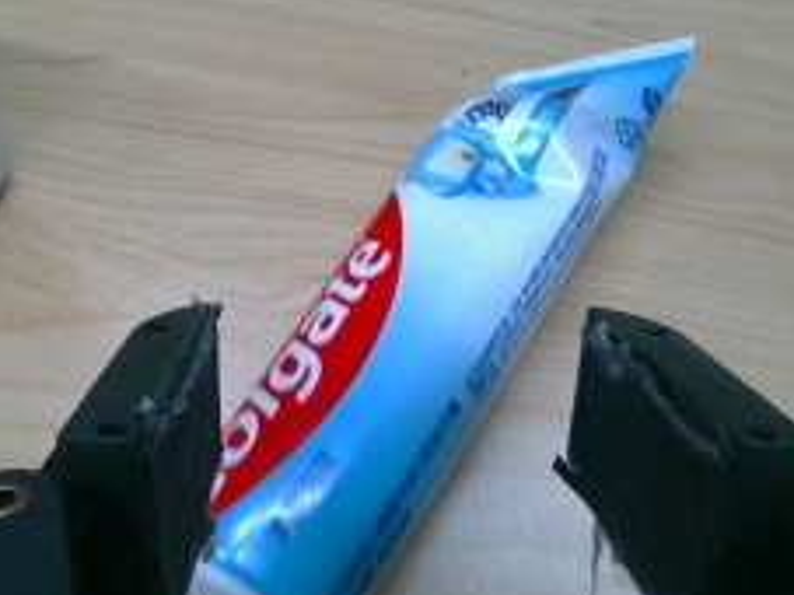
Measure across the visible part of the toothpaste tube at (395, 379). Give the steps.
Physical size ≈ 3.9 cm
Opposite edges: (302, 320), (470, 428)
Size in pixels = √((470 − 302)² + (428 − 320)²) = 200 px
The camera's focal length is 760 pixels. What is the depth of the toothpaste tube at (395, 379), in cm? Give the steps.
Distance = focal length × physical size / size in pixels = 760 × 3.9 / 200 = 14.8 cm
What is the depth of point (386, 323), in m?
0.149
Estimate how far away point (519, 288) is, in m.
0.162
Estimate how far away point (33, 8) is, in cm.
27.4
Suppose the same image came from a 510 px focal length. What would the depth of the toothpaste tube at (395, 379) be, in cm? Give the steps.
Distance = focal length × physical size / size in pixels = 510 × 3.9 / 200 = 9.9 cm
